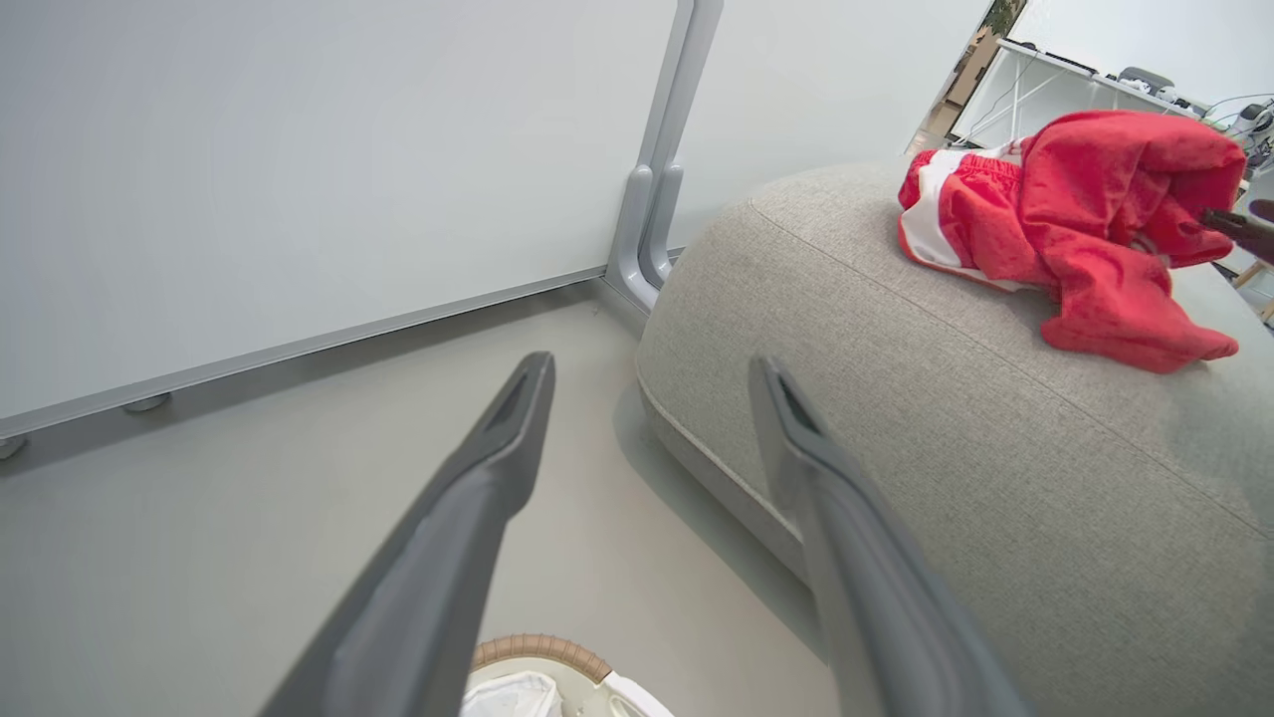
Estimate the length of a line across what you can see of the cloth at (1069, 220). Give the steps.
Physical span ≈ 15.5 cm
Opposite edges: (1065, 349), (1074, 114)
Span in the image = √((1074 - 1065)² + (349 - 114)²) = 235 px
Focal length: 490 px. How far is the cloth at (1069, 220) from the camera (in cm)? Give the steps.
Depth = focal length × physical span / span in the image = 490 × 15.5 / 235 = 32.3 cm
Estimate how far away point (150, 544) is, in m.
0.376
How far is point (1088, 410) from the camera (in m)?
0.290
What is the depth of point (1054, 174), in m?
0.302
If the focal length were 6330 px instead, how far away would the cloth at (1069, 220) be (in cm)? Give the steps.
Depth = focal length × physical span / span in the image = 6330 × 15.5 / 235 = 417.5 cm
